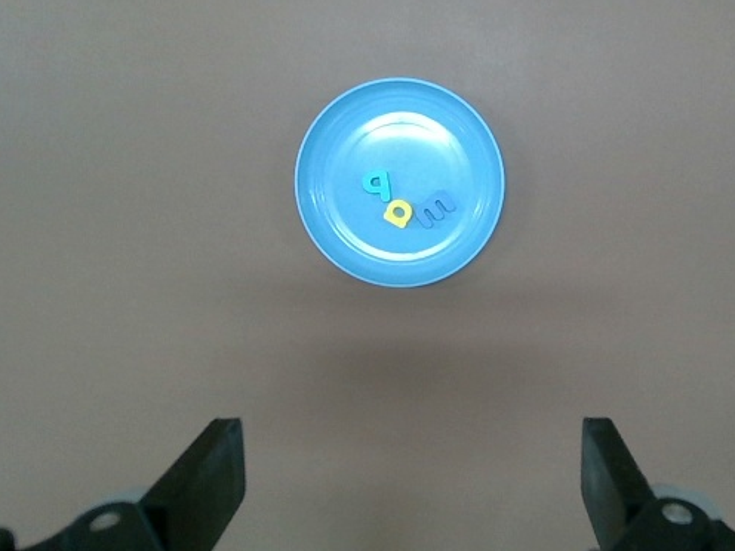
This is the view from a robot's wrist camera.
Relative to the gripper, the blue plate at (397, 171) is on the left.
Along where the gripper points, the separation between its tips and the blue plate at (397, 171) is 403 mm.
